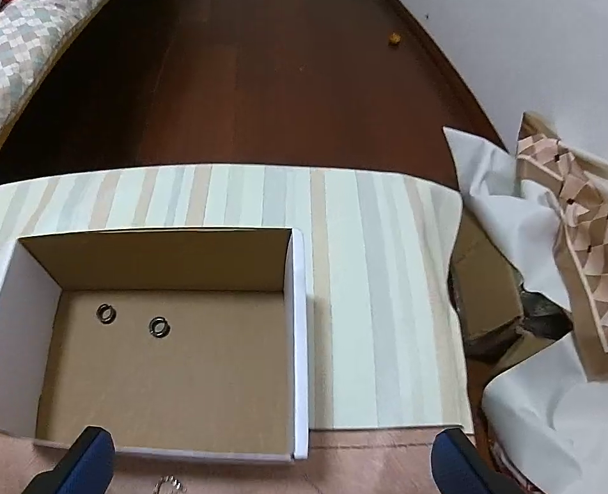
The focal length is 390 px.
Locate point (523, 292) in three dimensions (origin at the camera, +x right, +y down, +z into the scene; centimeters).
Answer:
(37.3, 6.2, 59.4)

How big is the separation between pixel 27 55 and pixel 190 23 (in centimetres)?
114.1

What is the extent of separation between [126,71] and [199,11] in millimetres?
580

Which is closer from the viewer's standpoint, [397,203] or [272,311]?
[272,311]

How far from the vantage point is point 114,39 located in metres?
1.39

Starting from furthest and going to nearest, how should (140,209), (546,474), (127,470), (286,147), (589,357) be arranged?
(286,147)
(589,357)
(546,474)
(140,209)
(127,470)

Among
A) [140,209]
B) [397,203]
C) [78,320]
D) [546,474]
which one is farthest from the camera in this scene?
[546,474]

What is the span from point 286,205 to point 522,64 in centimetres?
93.7

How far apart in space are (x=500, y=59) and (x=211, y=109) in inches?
33.98

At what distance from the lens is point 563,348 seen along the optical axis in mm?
535

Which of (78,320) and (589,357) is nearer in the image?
(78,320)

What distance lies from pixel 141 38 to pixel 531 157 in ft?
4.86

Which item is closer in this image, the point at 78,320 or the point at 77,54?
the point at 78,320

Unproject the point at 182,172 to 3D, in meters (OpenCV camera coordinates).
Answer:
(-0.105, -0.068, 0.333)

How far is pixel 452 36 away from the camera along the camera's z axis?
122.5 cm

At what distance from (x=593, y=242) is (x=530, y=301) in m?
0.17

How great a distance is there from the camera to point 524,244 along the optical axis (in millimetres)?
621

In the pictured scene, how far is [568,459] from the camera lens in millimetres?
447

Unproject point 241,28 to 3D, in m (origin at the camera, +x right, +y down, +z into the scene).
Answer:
(-0.230, -0.915, 1.439)

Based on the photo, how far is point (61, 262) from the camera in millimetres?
227

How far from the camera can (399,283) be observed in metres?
0.29

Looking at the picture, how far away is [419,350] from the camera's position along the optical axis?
0.848 feet

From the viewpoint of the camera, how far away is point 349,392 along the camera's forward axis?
0.24m
